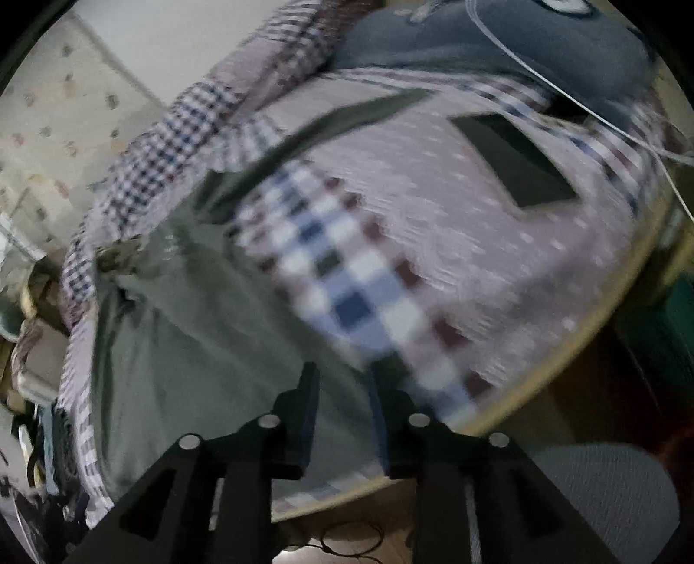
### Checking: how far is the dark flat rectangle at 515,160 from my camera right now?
0.184m.

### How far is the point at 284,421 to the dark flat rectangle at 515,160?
0.270m.

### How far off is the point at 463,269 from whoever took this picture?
0.167m.

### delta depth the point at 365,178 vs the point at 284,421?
0.160m.

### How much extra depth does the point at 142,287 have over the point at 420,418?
0.275m.

